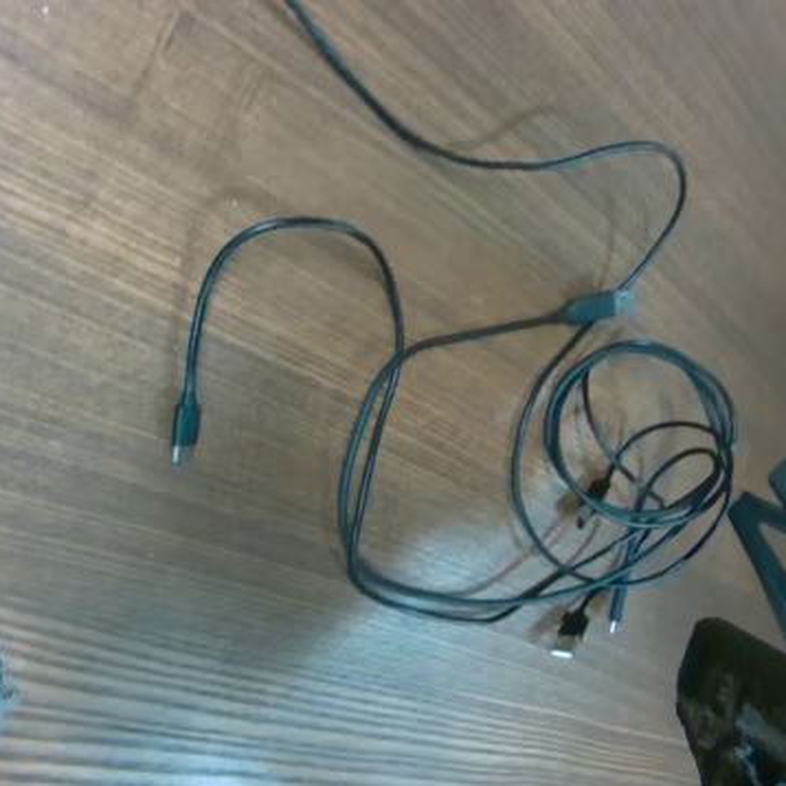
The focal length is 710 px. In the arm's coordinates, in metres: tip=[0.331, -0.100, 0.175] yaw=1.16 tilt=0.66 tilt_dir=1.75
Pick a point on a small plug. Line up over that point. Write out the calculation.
Small plug: pixel (574, 622)
Going straight down, the gripper lands at: (58, 439)
Offset right in the picture ≈ 0.284 m
Offset up in the picture ≈ -0.135 m
Picture right, in the arm's axes = (cos(yaw), sin(yaw)) = (cos(1.16), sin(1.16)) = (0.399, 0.917)
Picture up, in the arm's axes = (-sin(yaw), cos(yaw)) = (-0.917, 0.399)
Move = offset right × picture right + offset up × picture up = 0.284 × (0.399, 0.917) + (-0.135) × (-0.917, 0.399) = (0.237, 0.207) m
Target = tip + move = (0.331, -0.100) + (0.237, 0.207) = (0.568, 0.107) m
Length of the move = √(0.237² + 0.207²) = 0.315 m
Lined up already (within 0.02 m)? 0.315 ≥ 0.02, so no
